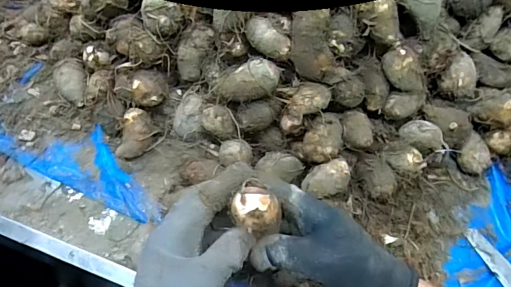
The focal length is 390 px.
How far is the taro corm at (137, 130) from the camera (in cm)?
50.2
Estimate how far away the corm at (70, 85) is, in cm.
53.2
